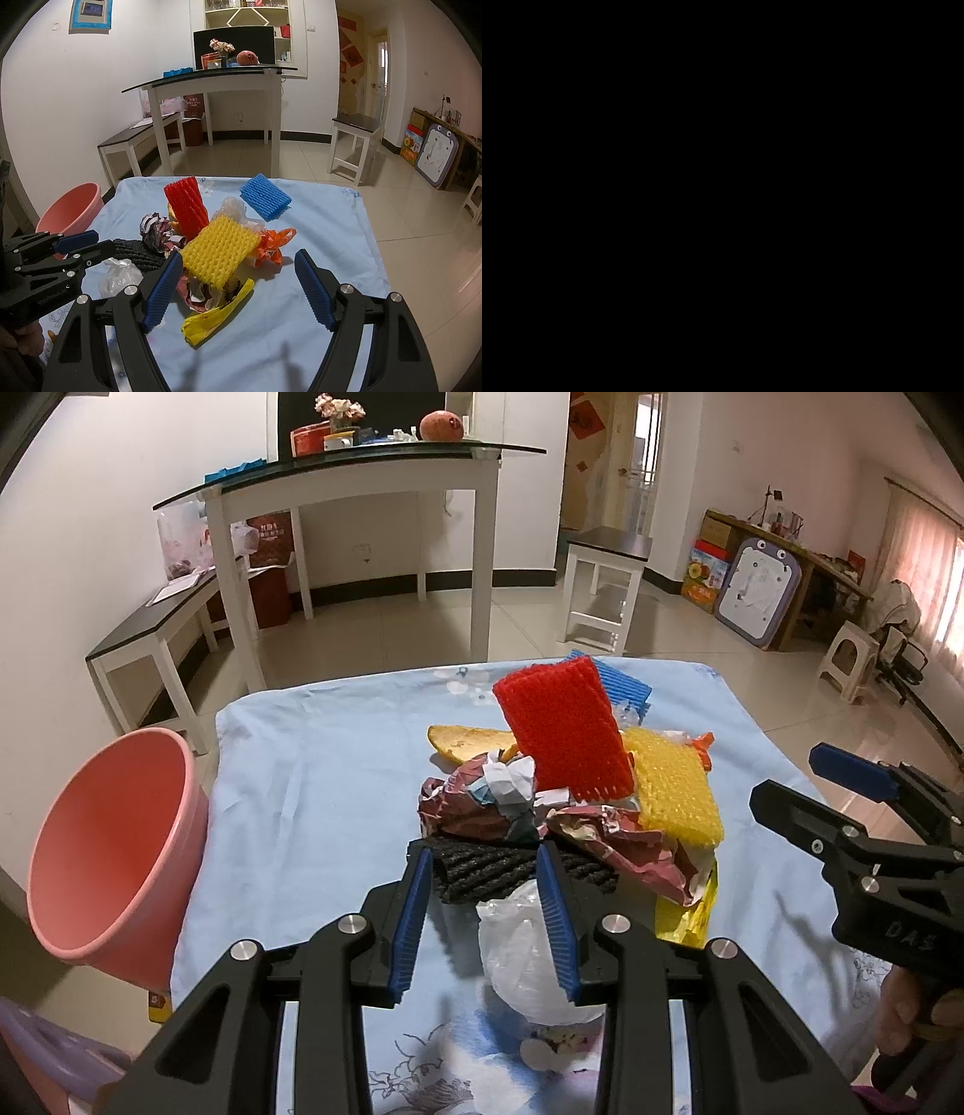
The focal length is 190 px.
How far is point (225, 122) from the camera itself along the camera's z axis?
1.909 meters

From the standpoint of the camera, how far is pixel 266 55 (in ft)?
3.990

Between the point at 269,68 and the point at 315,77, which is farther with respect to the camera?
the point at 315,77

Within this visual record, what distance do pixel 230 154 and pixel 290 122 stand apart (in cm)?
78.3

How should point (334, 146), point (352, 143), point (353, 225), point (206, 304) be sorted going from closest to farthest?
point (206, 304) < point (353, 225) < point (334, 146) < point (352, 143)

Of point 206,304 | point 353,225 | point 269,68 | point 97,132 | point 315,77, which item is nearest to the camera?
point 206,304

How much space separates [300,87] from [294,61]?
0.292 meters

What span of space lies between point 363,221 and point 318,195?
0.097 meters

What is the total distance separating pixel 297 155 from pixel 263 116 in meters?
0.603

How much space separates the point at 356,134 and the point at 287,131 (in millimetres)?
968

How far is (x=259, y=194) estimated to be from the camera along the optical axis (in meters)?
0.319

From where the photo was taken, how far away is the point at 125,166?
4.335ft

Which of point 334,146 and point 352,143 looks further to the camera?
point 352,143

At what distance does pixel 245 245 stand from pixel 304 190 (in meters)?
0.195

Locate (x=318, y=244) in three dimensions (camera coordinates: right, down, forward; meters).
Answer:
(0.110, 0.055, 0.239)

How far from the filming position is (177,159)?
1.706m

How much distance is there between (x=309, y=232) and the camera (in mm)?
257

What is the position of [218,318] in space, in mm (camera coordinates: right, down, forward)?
(-21, 109, 153)

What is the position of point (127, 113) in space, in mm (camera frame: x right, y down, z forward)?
(-956, -774, 1227)

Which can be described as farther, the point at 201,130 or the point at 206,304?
the point at 201,130

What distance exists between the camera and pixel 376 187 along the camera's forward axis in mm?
1203

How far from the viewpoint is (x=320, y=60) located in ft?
4.444

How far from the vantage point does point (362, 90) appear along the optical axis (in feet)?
7.467
